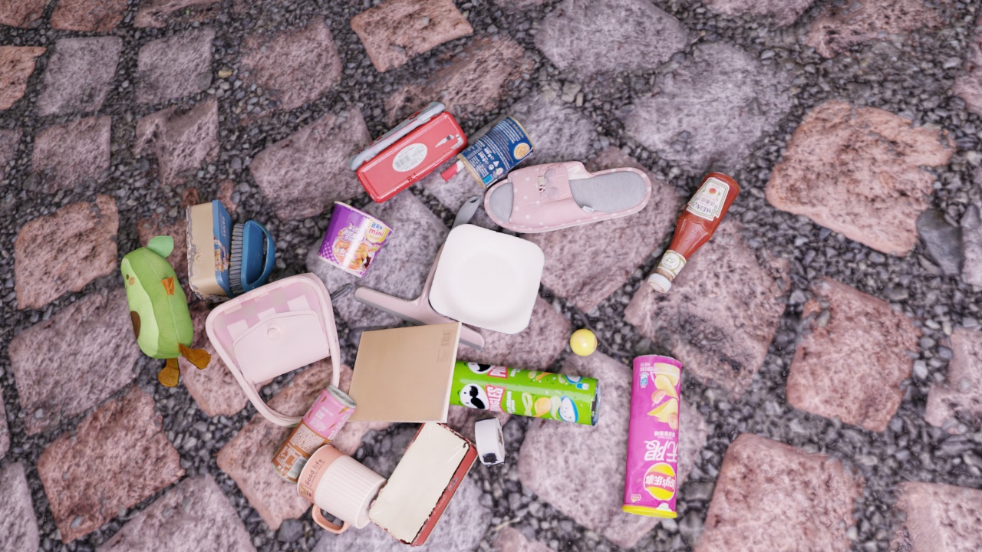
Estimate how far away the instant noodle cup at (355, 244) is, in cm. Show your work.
Edges: (334, 203), (391, 232)
Physical span parallel to the image plane ≈ 10.7 cm
Apparent span = √((391 − 334)² + (232 − 203)²) = 64 px
Focal length ≈ 700 px
Distance = focal length × physical span / apparent span = 700 × 10.7 / 64 = 117.0 cm
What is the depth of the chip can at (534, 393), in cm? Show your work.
Edges: (451, 383), (600, 404)
Physical span parallel to the image plane ≈ 22.0 cm
Apparent span = √((600 − 451)² + (404 − 383)²) = 150 px
Distance = focal length × physical span / apparent span = 700 × 22.0 / 150 = 102.7 cm
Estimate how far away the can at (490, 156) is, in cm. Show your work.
Edges: (469, 173), (525, 130)
Physical span parallel to the image plane ≈ 11.9 cm
Apparent span = √((525 − 469)² + (173 − 130)²) = 71 px
Distance = focal length × physical span / apparent span = 700 × 11.9 / 71 = 117.3 cm
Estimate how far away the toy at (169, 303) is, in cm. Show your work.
Edges: (133, 250), (176, 385)
Physical span parallel to the image plane ≈ 23.6 cm
Apparent span = √((176 − 133)² + (385 − 250)²) = 142 px
Distance = focal length × physical span / apparent span = 700 × 23.6 / 142 = 116.3 cm
